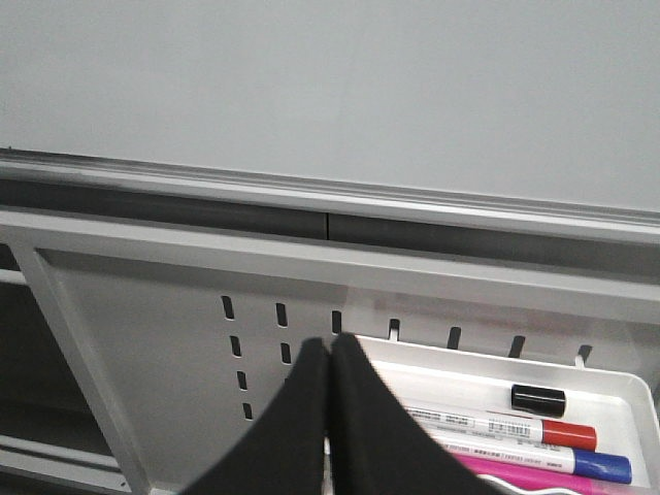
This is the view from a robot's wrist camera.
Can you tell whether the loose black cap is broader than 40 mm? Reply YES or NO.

NO.

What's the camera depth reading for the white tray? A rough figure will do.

323 mm.

